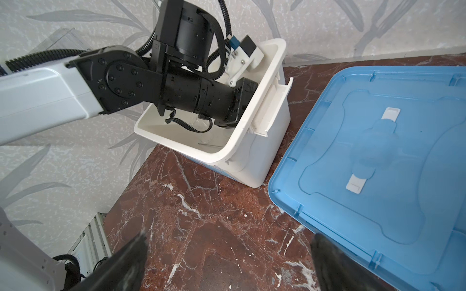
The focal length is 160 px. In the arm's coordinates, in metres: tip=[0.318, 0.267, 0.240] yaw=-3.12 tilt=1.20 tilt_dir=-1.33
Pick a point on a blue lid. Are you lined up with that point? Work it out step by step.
Blue lid: pixel (379, 141)
Where the gripper would land if lowered vertically: (300, 269)
Offset right in the picture ≈ 0.174 m
Offset up in the picture ≈ 0.159 m
Picture right, in the arm's axes = (cos(yaw), sin(yaw)) = (cos(-3.12), sin(-3.12)) = (-1.000, -0.022)
Picture up, in the arm's axes = (-sin(yaw), cos(yaw)) = (0.022, -1.000)
Move = offset right × picture right + offset up × picture up = 0.174 × (-1.000, -0.022) + 0.159 × (0.022, -1.000) = (-0.171, -0.163) m
New position = tip + move = (0.318, 0.267) + (-0.171, -0.163) = (0.147, 0.104) m
Distance to move = √((-0.171)² + (-0.163)²) = 0.236 m
Lined up (within 0.02 m)? 0.236 ≥ 0.02, so no
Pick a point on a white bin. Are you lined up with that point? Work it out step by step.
White bin: pixel (250, 149)
Where the gripper would land if lowered vertically: (300, 269)
Offset right in the picture ≈ -0.021 m
Offset up in the picture ≈ 0.148 m
Picture right, in the arm's axes = (cos(yaw), sin(yaw)) = (cos(-3.12), sin(-3.12)) = (-1.000, -0.022)
Picture up, in the arm's axes = (-sin(yaw), cos(yaw)) = (0.022, -1.000)
Move = offset right × picture right + offset up × picture up = -0.021 × (-1.000, -0.022) + 0.148 × (0.022, -1.000) = (0.024, -0.148) m
New position = tip + move = (0.318, 0.267) + (0.024, -0.148) = (0.342, 0.119) m
Distance to move = √(0.024² + (-0.148)²) = 0.150 m
Lined up (within 0.02 m)? 0.150 ≥ 0.02, so no
